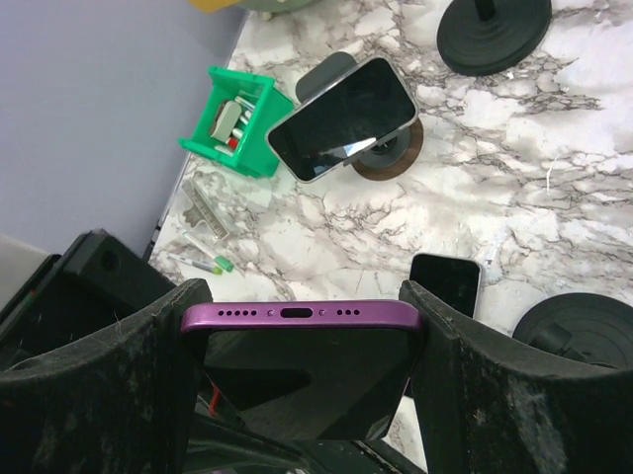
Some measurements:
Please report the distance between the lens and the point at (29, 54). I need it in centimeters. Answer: 50.3 cm
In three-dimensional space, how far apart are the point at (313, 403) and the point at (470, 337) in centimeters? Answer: 7.1 cm
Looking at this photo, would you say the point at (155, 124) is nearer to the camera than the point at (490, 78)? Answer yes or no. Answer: No
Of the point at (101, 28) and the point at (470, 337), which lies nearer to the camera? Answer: The point at (470, 337)
